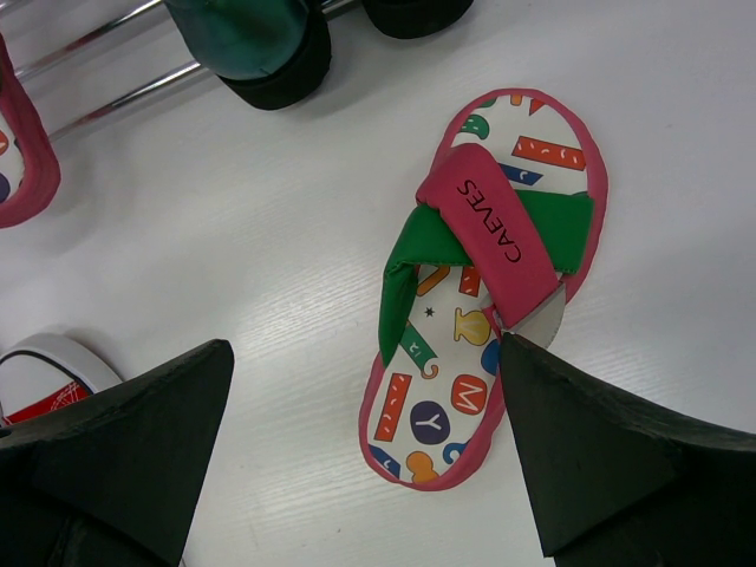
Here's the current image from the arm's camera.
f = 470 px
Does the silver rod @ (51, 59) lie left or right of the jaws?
left
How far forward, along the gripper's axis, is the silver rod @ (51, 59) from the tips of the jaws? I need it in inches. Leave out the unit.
12.0
